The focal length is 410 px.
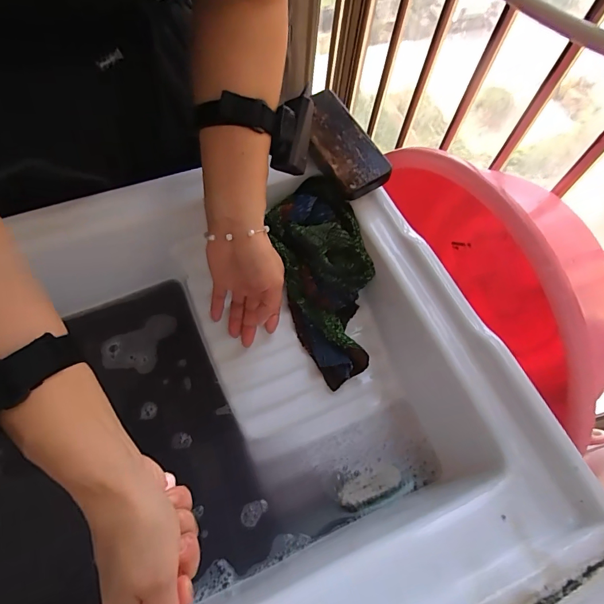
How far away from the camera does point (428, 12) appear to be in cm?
70.8

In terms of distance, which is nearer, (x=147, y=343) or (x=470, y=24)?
(x=147, y=343)

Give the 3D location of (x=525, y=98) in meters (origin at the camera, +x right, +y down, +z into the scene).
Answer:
(0.361, -0.328, 0.647)

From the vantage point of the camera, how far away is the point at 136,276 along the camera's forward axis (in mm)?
493

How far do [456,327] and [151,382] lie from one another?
347mm

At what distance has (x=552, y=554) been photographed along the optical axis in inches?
12.11

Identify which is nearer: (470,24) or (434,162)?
(434,162)

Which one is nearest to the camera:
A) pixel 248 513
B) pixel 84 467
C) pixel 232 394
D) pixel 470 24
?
pixel 84 467

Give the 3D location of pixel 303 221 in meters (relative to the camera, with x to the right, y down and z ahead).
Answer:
(0.002, -0.094, 0.475)

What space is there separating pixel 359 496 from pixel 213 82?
439mm

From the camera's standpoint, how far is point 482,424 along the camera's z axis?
380mm

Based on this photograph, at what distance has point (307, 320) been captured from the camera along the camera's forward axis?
1.571ft

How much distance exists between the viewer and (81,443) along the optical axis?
24.6 centimetres

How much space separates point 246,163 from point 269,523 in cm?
36.2

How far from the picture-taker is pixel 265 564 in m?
0.410

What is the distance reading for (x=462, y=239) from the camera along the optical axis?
0.779 meters

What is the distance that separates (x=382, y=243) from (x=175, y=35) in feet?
1.008

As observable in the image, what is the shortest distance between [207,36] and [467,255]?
603 millimetres

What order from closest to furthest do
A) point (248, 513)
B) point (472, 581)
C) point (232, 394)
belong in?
point (472, 581) < point (248, 513) < point (232, 394)

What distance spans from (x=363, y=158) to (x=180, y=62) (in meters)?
0.217

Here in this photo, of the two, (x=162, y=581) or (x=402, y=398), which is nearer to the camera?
(x=162, y=581)

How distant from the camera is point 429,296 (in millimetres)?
431

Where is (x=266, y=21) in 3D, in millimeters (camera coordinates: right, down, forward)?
(-30, -240, 348)
